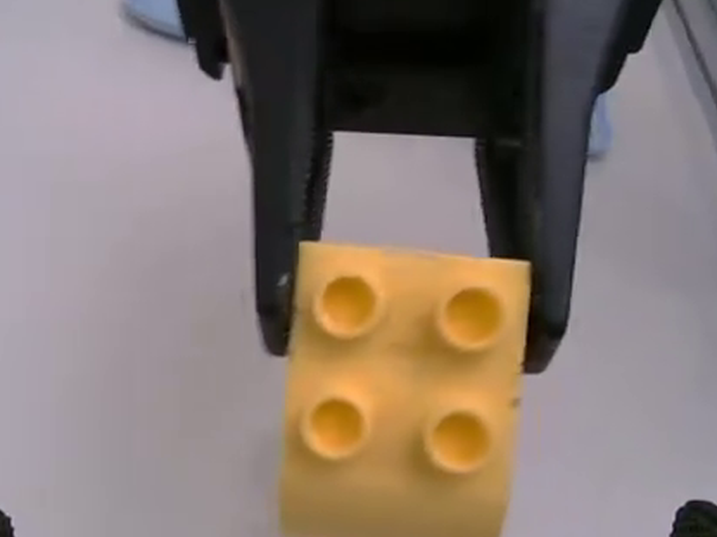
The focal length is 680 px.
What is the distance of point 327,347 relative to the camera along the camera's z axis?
0.090 m

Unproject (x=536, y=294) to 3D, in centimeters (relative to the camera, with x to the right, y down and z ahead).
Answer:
(2.4, 0.4, 9.1)

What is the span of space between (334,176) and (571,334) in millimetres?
174

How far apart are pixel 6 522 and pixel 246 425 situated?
216 millimetres

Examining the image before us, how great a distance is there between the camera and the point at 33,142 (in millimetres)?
386

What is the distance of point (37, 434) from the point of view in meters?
0.276

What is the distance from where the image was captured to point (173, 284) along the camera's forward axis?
0.346m

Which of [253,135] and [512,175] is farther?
[512,175]

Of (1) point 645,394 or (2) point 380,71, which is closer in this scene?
(2) point 380,71

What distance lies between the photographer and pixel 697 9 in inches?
28.18

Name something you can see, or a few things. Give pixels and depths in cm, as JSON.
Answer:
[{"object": "yellow block", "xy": [406, 396], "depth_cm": 8.9}]

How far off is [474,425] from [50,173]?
1.148 ft

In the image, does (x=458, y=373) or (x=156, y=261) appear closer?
(x=458, y=373)

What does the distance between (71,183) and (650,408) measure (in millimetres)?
345

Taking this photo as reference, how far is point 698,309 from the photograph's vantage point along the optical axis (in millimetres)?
441

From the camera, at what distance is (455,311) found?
0.294 ft

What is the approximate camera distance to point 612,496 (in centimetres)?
33.0

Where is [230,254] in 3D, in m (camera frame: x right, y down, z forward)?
(-0.070, -0.007, 0.369)
